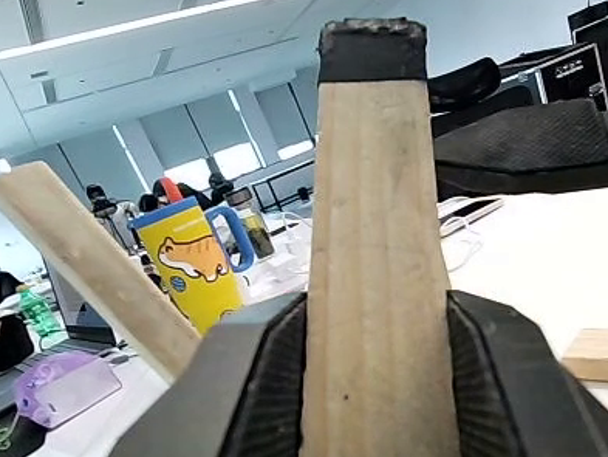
- Where along the depth axis is the spot at [220, 358], counting from the camera?
- 7.1 cm
- Depth to the spot at [584, 140], please.
- 13.4 cm
- Checking: how far is the spot at [486, 344] from the spot at [584, 140]?
- 9.8 cm
- nearer the camera? the spot at [382, 109] or the spot at [433, 360]
- the spot at [433, 360]
- Tell me the distance from the camera to the spot at [536, 371].
- 5.9 cm
- the depth at the spot at [486, 344]?
- 6.6 cm
